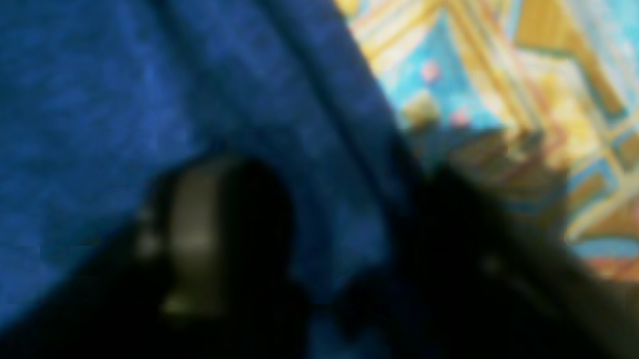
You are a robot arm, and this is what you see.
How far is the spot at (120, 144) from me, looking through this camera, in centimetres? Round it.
Approximately 10 centimetres.
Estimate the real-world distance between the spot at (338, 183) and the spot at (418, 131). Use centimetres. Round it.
Approximately 2 centimetres.
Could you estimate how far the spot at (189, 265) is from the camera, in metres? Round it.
Approximately 0.09 metres.
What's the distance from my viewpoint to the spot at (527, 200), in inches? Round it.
Approximately 5 inches.
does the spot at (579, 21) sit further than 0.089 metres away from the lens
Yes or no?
Yes.
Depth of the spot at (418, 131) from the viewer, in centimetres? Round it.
Approximately 11 centimetres.
